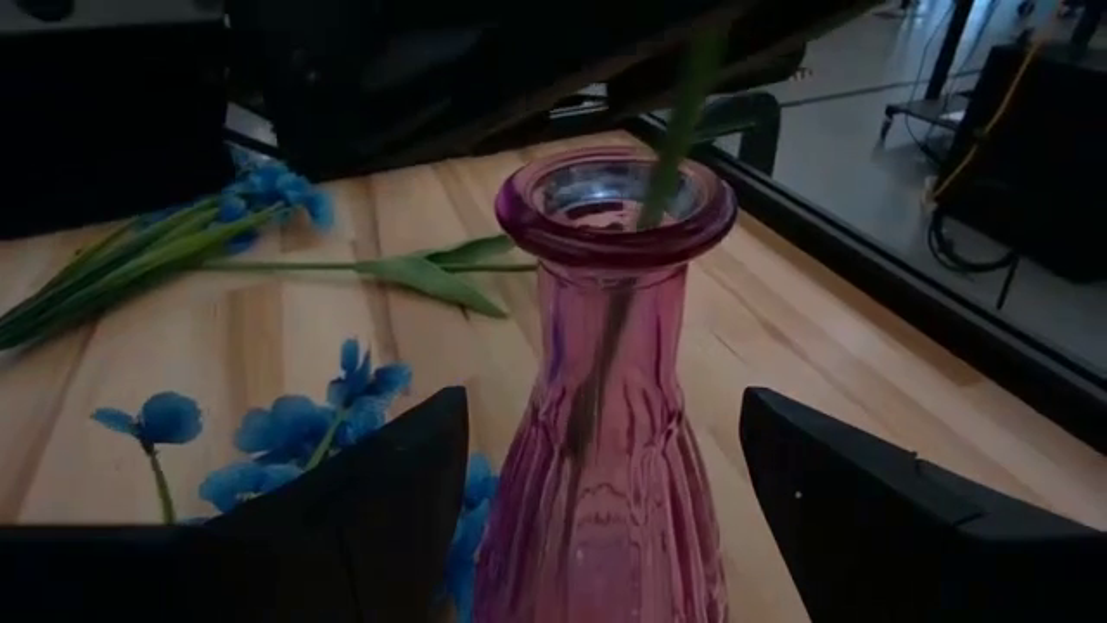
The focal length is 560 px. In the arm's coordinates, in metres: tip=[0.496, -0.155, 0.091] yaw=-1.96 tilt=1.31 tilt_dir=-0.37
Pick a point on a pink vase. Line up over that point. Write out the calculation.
Pink vase: at (604, 431)
Going straight down, the gripper lands at: (613, 409)
Error right in the picture ≈ -0.003 m
Error up in the picture ≈ -0.013 m
Picture right, in the arm's axes = (cos(yaw), sin(yaw)) = (cos(-1.96), sin(-1.96)) = (-0.379, -0.925)
Picture up, in the arm's axes = (-sin(yaw), cos(yaw)) = (0.925, -0.379)
Move = error right · picture right + error up · picture up = -0.003 · (-0.379, -0.925) + (-0.013) · (0.925, -0.379) = (-0.011, 0.008) m
Goal = tip + move = (0.496, -0.155) + (-0.011, 0.008) = (0.485, -0.147) m
Distance to move = √((-0.011)² + 0.008²) = 0.014 m
Lined up before the move (within 0.02 m)? 0.014 < 0.02, so yes
